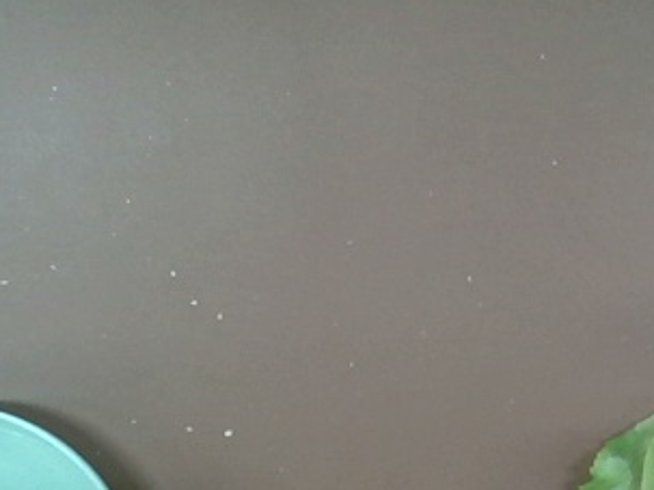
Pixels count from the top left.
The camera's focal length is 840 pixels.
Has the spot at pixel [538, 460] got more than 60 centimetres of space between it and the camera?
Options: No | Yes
No
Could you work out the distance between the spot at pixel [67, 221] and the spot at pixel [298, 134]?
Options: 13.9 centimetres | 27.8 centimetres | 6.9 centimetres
13.9 centimetres
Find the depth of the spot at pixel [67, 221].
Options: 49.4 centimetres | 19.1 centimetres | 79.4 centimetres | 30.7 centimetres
49.4 centimetres
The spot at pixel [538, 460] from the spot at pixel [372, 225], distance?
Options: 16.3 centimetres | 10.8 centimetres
16.3 centimetres
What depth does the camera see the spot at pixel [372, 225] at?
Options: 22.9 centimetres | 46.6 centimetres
46.6 centimetres
